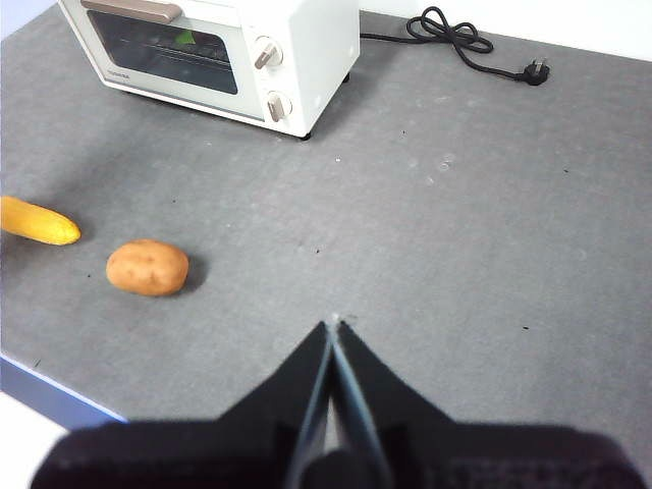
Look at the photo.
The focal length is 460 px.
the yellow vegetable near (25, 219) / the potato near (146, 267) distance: 196 millimetres.
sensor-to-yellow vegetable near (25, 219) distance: 570 millimetres.
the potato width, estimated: 61 millimetres.
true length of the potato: 88 millimetres.
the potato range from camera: 502 millimetres.
